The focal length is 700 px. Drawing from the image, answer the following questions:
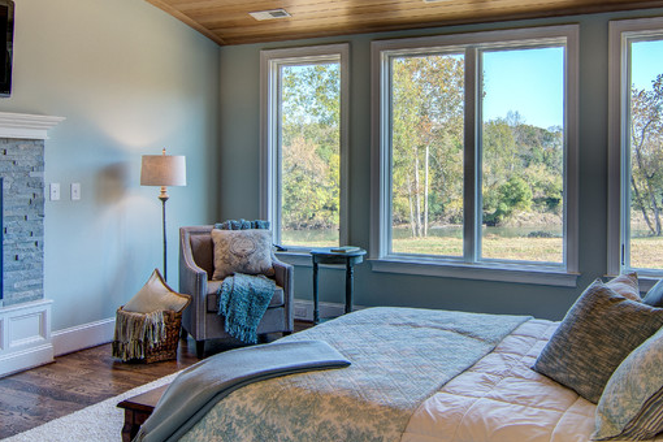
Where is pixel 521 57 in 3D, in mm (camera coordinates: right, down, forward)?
(1439, -1232, 5085)

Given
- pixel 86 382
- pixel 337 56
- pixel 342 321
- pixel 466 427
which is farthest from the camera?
pixel 337 56

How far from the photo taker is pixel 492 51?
521cm

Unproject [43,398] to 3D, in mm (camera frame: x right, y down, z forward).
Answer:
(-1628, 997, 4242)

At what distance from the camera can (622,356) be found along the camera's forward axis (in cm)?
223

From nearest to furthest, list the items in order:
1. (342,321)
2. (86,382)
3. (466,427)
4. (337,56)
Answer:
(466,427)
(342,321)
(86,382)
(337,56)

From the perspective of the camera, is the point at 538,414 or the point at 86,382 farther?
the point at 86,382

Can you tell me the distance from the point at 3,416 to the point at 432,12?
375 centimetres

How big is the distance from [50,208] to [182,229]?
917 millimetres

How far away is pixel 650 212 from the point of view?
4671mm

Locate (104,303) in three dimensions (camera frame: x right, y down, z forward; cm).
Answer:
(-168, 60, 545)

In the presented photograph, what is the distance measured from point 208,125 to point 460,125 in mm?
2339

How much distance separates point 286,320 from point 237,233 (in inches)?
29.6

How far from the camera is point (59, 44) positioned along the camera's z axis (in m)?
4.90

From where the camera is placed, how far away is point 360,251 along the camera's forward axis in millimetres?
5389

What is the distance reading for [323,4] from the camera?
5.09m

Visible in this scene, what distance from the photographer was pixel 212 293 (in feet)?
16.3

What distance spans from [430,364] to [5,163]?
10.9ft

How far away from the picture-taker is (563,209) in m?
4.96

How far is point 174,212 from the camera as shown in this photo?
237 inches

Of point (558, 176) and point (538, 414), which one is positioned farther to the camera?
point (558, 176)

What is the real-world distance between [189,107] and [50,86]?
4.63ft

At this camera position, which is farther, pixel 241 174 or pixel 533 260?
pixel 241 174
